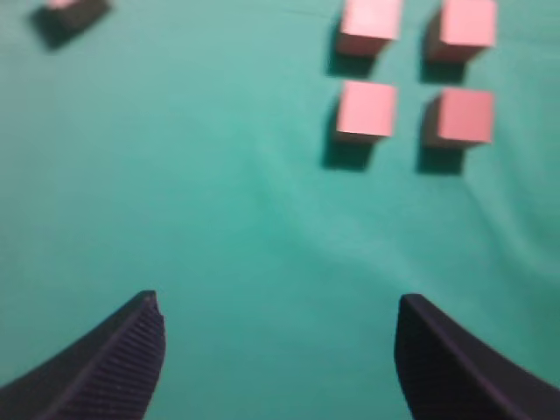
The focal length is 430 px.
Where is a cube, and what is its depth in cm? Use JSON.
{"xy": [461, 31], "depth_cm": 26.0}
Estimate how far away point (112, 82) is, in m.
0.278
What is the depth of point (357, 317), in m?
0.270
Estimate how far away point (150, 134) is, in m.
0.276
